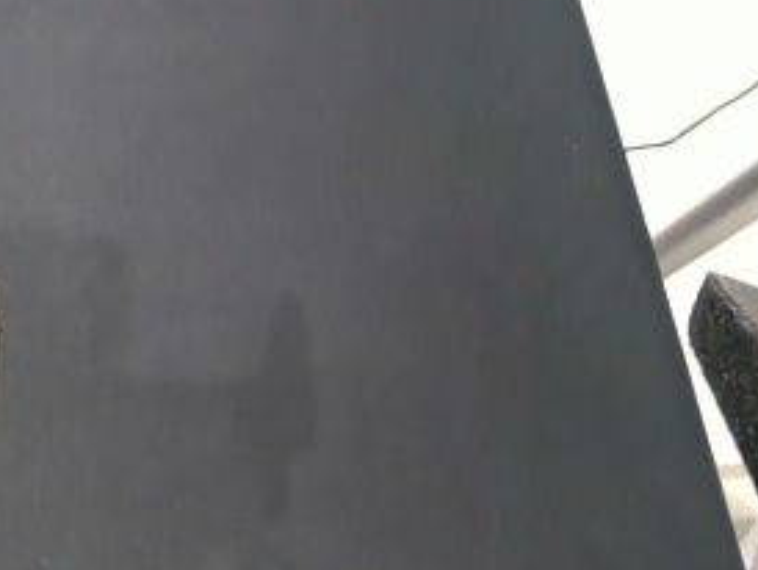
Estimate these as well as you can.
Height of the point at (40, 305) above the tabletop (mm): 0
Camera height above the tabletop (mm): 302
